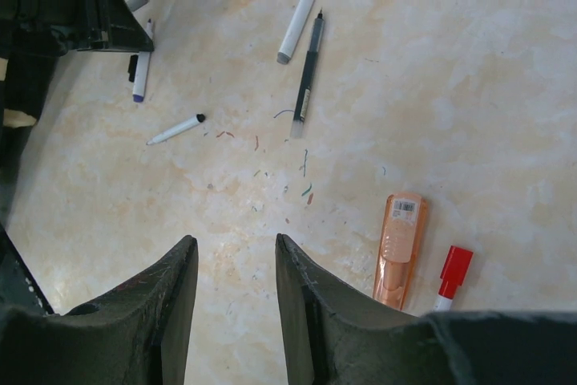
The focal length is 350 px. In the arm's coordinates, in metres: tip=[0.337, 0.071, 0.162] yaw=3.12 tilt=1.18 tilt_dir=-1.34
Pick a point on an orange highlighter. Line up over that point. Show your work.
Orange highlighter: at (407, 204)
Going straight down, the gripper lands at: (335, 259)
Error right in the image ≈ 0.057 m
Error up in the image ≈ 0.035 m
Image right, in the arm's axes = (cos(yaw), sin(yaw)) = (cos(3.12), sin(3.12)) = (-1.000, 0.022)
Image up, in the arm's axes = (-sin(yaw), cos(yaw)) = (-0.022, -1.000)
Move = error right × image right + error up × image up = 0.057 × (-1.000, 0.022) + 0.035 × (-0.022, -1.000) = (-0.058, -0.034) m
Goal = tip + move = (0.337, 0.071) + (-0.058, -0.034) = (0.279, 0.037) m
Distance to move = √((-0.058)² + (-0.034)²) = 0.067 m
Lined up to begin with (within 0.02 m)? 0.067 ≥ 0.02, so no
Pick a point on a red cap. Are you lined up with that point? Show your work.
Red cap: at (459, 257)
Going straight down, the gripper lands at: (335, 259)
Error right in the image ≈ 0.085 m
Error up in the image ≈ -0.001 m
Image right, in the arm's axes = (cos(yaw), sin(yaw)) = (cos(3.12), sin(3.12)) = (-1.000, 0.022)
Image up, in the arm's axes = (-sin(yaw), cos(yaw)) = (-0.022, -1.000)
Move = error right × image right + error up × image up = 0.085 × (-1.000, 0.022) + (-0.001) × (-0.022, -1.000) = (-0.085, 0.003) m
Goal = tip + move = (0.337, 0.071) + (-0.085, 0.003) = (0.252, 0.074) m
Distance to move = √((-0.085)² + 0.003²) = 0.085 m
Lined up (within 0.02 m)? 0.085 ≥ 0.02, so no
